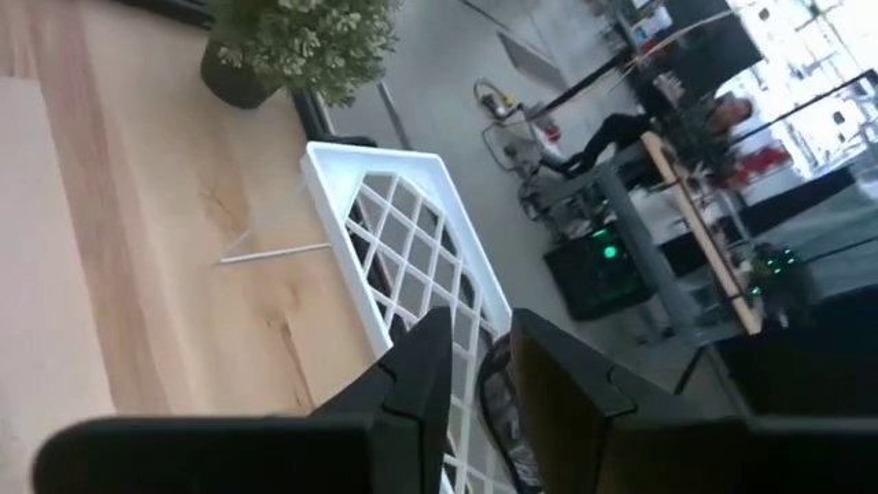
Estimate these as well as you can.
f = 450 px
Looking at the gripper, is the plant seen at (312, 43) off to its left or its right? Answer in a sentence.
To line up with the plant seen at (312, 43), the gripper must shift left.
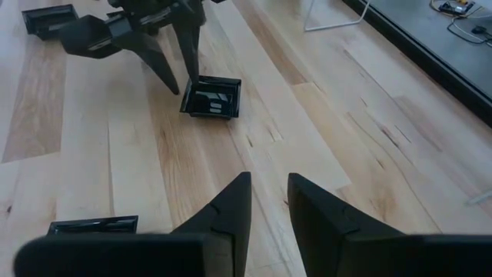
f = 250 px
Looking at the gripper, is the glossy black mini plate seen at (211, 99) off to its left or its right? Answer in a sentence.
To line up with the glossy black mini plate seen at (211, 99), the gripper must shift left.
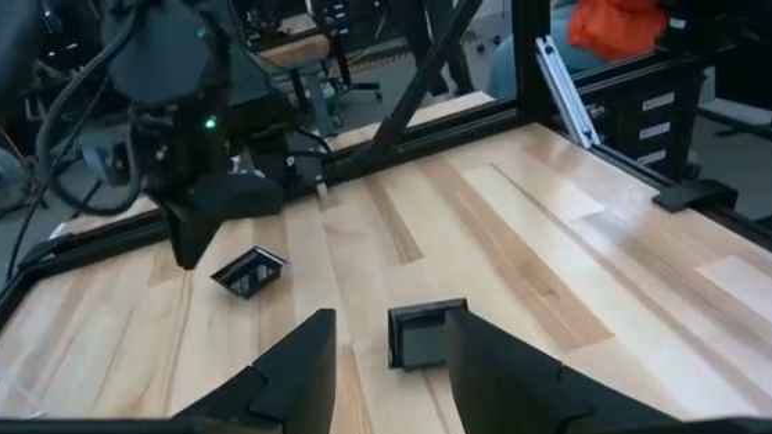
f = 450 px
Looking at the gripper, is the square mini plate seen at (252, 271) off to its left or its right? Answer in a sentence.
To line up with the square mini plate seen at (252, 271), the gripper must shift left.
